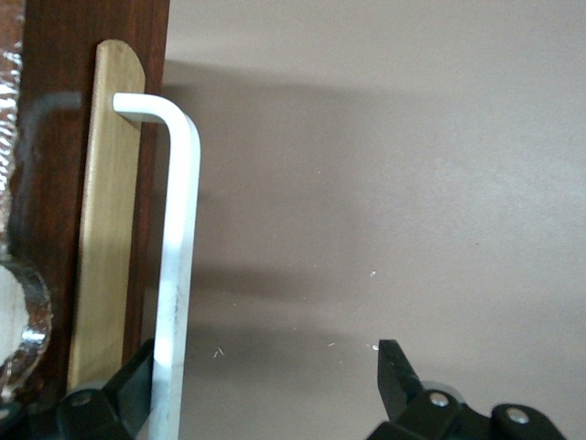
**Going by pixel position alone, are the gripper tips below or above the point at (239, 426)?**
above

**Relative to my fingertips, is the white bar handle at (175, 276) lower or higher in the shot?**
higher

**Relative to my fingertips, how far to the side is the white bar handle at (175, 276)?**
left: 32 mm

